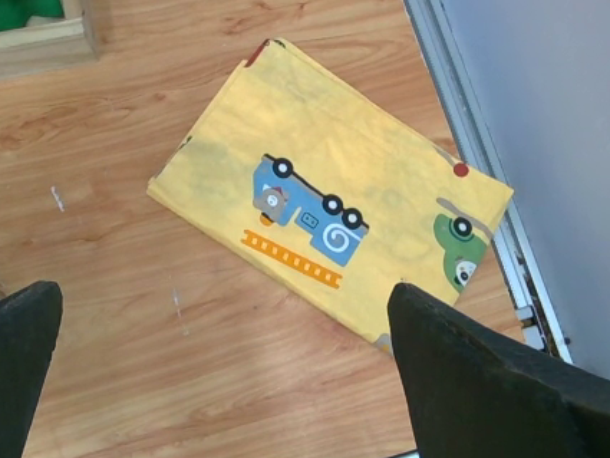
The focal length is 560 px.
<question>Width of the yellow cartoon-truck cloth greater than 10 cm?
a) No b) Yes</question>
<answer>b) Yes</answer>
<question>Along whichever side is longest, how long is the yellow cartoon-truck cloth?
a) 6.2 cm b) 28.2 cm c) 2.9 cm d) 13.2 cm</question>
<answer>b) 28.2 cm</answer>
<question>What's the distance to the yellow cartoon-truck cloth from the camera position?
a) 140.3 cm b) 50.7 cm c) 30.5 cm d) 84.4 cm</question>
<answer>b) 50.7 cm</answer>
